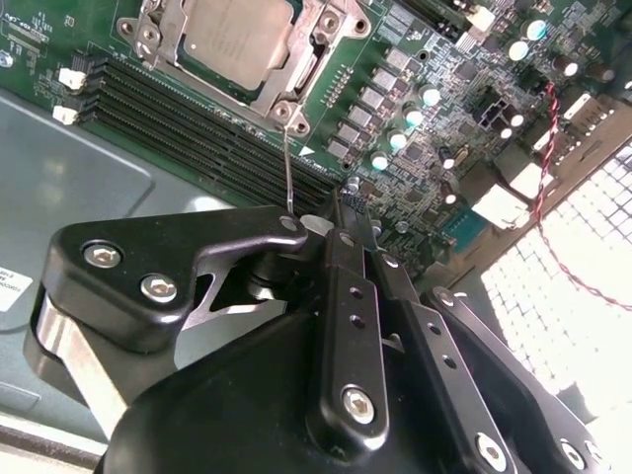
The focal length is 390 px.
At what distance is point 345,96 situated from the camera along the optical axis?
0.195m

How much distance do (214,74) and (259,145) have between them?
0.136 ft

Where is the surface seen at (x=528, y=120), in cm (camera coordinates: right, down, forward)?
(10.7, -5.6, 19.4)

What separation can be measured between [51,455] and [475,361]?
121 millimetres

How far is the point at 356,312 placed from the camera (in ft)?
0.291

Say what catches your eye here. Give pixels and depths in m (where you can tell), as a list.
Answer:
- thin grey metal cpu cover (296, 57): 0.179 m
- small square silver-tan cpu (238, 34): 0.174 m
- thin steel wire lever (287, 168)

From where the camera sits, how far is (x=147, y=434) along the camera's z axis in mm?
53

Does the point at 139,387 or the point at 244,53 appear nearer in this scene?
the point at 139,387

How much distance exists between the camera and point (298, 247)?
115 mm

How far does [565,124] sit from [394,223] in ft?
0.326

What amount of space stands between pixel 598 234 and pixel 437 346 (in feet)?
0.371

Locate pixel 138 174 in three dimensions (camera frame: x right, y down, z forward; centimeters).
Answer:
(-9.8, -3.3, 21.6)

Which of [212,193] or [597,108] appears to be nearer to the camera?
[597,108]

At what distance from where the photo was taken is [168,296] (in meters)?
0.072

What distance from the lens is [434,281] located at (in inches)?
8.90

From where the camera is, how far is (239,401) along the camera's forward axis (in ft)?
0.209

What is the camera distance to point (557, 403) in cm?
8.9
